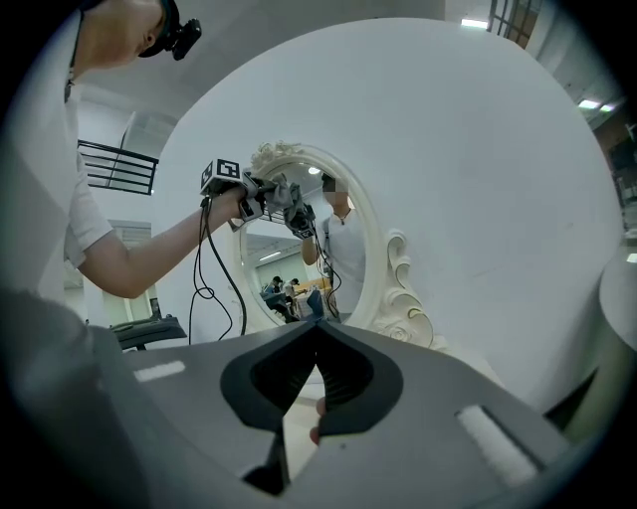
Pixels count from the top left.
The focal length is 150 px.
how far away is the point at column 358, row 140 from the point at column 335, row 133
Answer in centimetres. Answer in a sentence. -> Going straight from the point at column 335, row 133 to the point at column 358, row 140 covers 7.8 centimetres.
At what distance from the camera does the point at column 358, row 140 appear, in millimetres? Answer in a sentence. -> Measured from the camera, the point at column 358, row 140 is 362 millimetres away.
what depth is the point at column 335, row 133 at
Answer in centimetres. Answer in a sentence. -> The depth of the point at column 335, row 133 is 38.6 centimetres.
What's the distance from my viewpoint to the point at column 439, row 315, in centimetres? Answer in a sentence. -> Relative to the camera, the point at column 439, row 315 sits at a depth of 28.8 centimetres.
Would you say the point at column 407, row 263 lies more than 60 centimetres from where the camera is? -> No
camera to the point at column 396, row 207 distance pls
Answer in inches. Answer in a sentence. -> The point at column 396, row 207 is at a depth of 13.0 inches.
